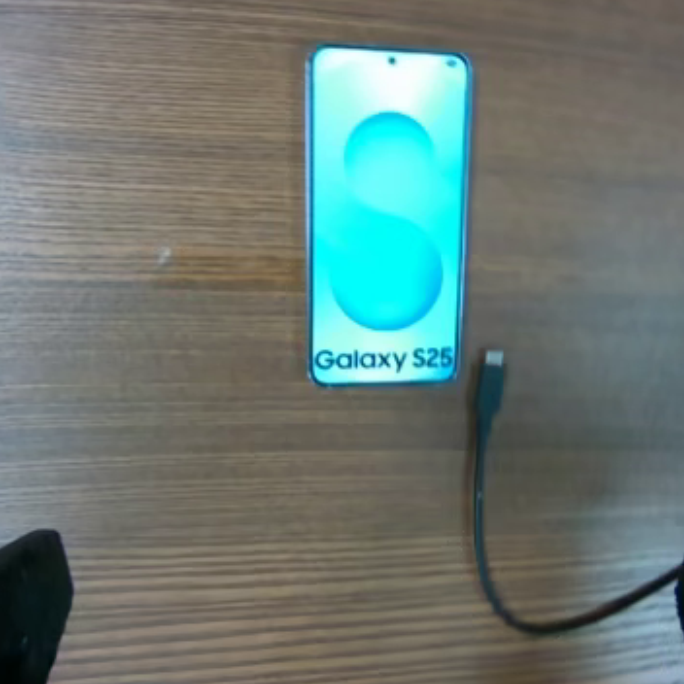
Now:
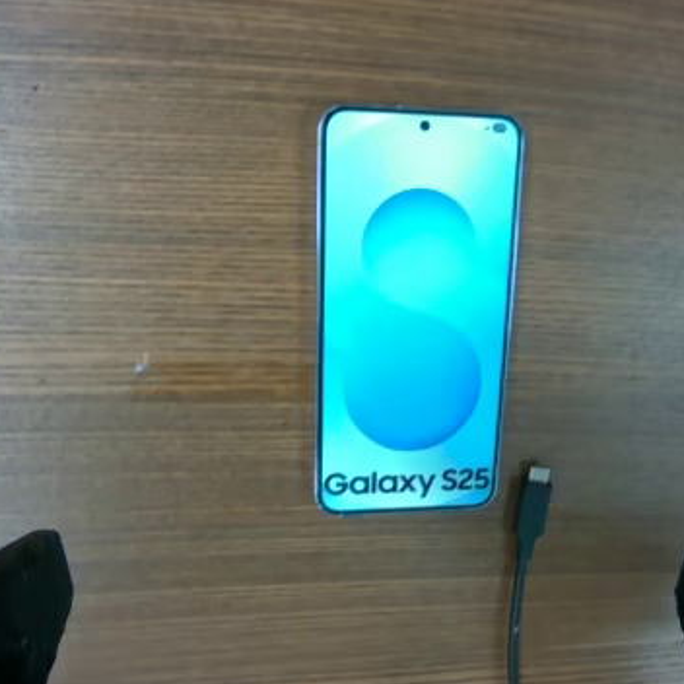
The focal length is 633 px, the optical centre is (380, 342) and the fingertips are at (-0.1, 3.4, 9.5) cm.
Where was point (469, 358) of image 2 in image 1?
[432, 254]
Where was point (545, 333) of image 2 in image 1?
[496, 238]
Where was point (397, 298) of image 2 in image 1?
[373, 204]
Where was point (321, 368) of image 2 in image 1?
[311, 262]
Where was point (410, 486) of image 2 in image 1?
[386, 363]
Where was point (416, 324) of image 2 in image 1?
[389, 225]
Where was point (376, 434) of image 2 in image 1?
[357, 316]
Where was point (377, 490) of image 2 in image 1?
[359, 365]
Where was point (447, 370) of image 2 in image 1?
[415, 263]
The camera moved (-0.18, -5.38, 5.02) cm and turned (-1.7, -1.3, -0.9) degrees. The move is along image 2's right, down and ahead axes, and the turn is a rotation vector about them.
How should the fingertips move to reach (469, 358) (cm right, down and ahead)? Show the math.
Match in image 1: (432, 254)
Lens distortion: small
With the camera's turn undone = (432, 254) rotated by (1.7, 1.3, 0.9) degrees = (448, 236)
Shift in y = 236 - 358 = -122 px
Pixels from centre = 236 - 342 = -106 px
Depth = (focal length * move down - pixels from centre * move ahead) / shift = (633 * (-5.38) - (-106) * 5.02) / (-122) = (-3405.54 - (-532.12)) / (-122) = -2873.42 / (-122) = 23.6 cm
Right of the camera = (x - centre x) * depth / focal length = (469 - 380) * 23.6 / 633 = 3.3 cm
Down from the camera = (y - centre y) * depth / focal length = (358 - 342) * 23.6 / 633 = 0.6 cm
Offset = (right, down, depth) - fingertips = (3.3, 0.6, 23.6) - (-0.1, 3.4, 9.5) = (3.4, -2.8, 14.1) cm
Between the fingers? no
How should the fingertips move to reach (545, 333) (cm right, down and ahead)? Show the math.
Match in image 1: (496, 238)
Lens distortion: small
With the camera's turn undone = (496, 238) rotated by (1.7, 1.3, 0.9) degrees = (513, 220)
Shift in y = 220 - 333 = -113 px
Pixels from centre = 220 - 342 = -122 px
Depth = (focal length * move down - pixels from centre * move ahead) / shift = (633 * (-5.38) - (-122) * 5.02) / (-113) = (-3405.54 - (-612.44)) / (-113) = -2793.1 / (-113) = 24.7 cm
Right of the camera = (x - centre x) * depth / focal length = (545 - 380) * 24.7 / 633 = 6.4 cm
Down from the camera = (y - centre y) * depth / focal length = (333 - 342) * 24.7 / 633 = -0.4 cm
Offset = (right, down, depth) - fingertips = (6.4, -0.4, 24.7) - (-0.1, 3.4, 9.5) = (6.5, -3.8, 15.2) cm
Between the fingers? no
